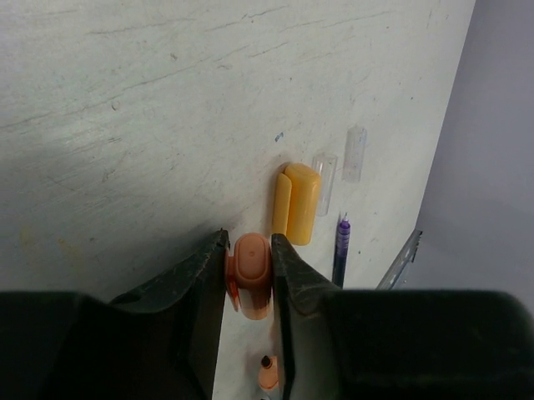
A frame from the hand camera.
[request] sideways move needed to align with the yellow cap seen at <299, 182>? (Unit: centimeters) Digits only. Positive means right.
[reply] 2.4
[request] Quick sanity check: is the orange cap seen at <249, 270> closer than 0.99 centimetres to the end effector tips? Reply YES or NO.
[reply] NO
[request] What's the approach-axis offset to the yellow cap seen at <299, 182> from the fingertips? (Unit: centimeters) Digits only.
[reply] 3.1
